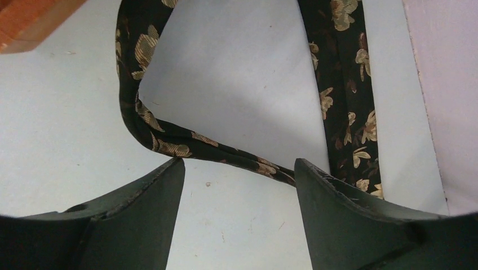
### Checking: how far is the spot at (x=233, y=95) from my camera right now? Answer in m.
~0.174 m

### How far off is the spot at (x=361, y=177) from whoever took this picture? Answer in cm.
~26.9 cm

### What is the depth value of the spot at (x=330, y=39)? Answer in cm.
~19.0 cm

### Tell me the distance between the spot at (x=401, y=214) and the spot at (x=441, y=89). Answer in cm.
~32.0 cm

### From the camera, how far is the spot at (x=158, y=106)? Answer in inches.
~6.0 in

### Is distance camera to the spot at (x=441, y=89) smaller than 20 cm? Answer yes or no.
no

